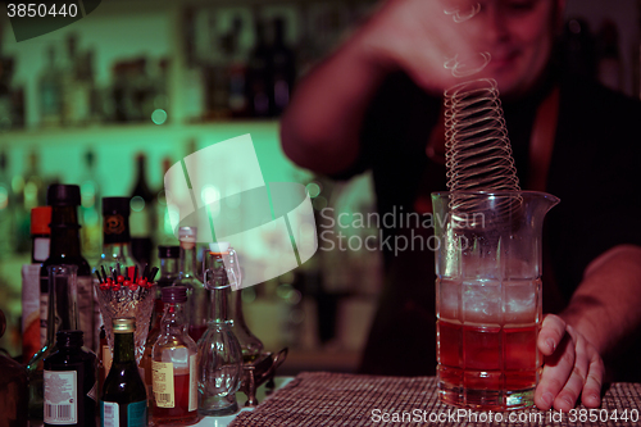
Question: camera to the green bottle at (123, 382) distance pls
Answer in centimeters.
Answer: 89.9 centimeters from the camera.

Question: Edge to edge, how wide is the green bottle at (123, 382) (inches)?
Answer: Just about 1.6 inches.

